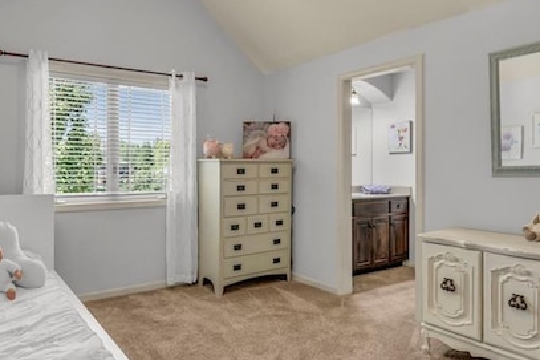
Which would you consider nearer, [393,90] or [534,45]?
[534,45]

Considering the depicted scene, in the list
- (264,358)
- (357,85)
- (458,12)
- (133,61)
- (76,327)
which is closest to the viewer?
(76,327)

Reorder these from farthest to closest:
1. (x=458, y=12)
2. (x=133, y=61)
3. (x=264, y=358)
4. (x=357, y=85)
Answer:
1. (x=357, y=85)
2. (x=133, y=61)
3. (x=458, y=12)
4. (x=264, y=358)

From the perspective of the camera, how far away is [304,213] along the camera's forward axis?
425cm

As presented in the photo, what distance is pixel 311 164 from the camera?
13.7 feet

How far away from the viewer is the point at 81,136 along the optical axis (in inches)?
134

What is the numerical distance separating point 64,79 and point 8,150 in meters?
0.75

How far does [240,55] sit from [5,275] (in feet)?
10.2

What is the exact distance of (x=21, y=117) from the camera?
10.1 feet

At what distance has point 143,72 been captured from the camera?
145 inches

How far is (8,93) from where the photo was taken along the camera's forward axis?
3025mm

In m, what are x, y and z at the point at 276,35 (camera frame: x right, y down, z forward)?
(0.05, -1.38, 4.02)

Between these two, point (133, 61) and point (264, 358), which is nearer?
point (264, 358)

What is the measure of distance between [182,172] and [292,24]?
1669mm

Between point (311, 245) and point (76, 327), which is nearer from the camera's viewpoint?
point (76, 327)

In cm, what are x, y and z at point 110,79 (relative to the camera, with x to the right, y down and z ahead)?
(-140, -89, 353)

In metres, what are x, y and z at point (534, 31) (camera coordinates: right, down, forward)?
(1.57, -0.90, 2.73)

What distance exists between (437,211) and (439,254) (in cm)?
57

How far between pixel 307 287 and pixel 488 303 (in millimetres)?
1813

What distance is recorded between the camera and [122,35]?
3595 millimetres

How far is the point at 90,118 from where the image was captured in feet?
11.3

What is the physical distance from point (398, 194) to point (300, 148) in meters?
1.58

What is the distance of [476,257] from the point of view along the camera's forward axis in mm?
2560
